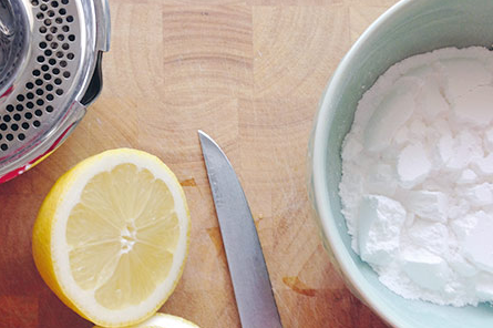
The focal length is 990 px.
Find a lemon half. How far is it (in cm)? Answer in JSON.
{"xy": [114, 237], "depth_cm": 34.9}
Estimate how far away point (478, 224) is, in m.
0.333
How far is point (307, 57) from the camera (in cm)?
36.9
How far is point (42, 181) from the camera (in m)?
0.363
